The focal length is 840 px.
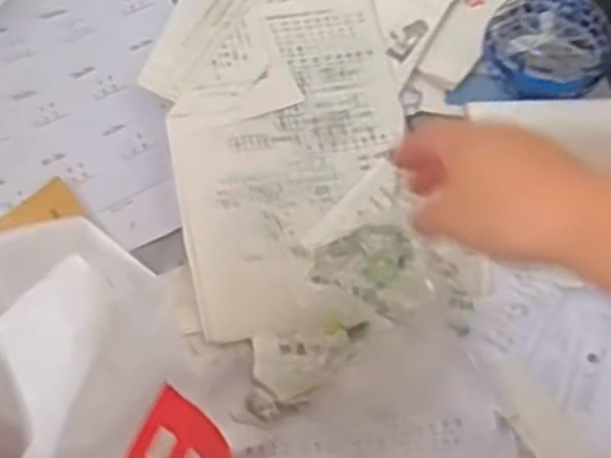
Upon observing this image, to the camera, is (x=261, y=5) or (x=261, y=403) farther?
(x=261, y=5)

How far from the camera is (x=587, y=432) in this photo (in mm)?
614

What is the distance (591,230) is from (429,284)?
0.234 metres

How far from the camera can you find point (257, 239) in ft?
2.038

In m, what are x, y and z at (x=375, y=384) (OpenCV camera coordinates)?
(0.045, 0.103, 0.584)

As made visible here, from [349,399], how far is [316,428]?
29 mm

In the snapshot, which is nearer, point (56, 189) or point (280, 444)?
point (280, 444)

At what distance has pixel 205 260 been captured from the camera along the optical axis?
23.97 inches

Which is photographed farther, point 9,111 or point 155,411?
point 9,111

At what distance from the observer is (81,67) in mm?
663

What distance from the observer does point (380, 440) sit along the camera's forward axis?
577 millimetres

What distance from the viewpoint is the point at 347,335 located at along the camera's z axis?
22.06 inches

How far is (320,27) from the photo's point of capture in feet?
2.271

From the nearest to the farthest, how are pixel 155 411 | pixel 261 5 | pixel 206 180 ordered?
pixel 155 411, pixel 206 180, pixel 261 5

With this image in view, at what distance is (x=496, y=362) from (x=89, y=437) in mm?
332

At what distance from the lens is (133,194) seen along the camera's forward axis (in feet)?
2.102

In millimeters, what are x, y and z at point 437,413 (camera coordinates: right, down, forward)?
(87, 122, 591)

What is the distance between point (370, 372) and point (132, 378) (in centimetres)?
22.6

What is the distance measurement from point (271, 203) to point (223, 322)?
0.096 meters

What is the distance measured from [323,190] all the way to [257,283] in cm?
9.0

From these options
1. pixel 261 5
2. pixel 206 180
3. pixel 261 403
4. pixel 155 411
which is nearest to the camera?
pixel 155 411

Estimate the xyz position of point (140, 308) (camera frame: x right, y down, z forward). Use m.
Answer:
(-0.080, 0.038, 0.409)

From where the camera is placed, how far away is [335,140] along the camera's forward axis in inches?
26.15
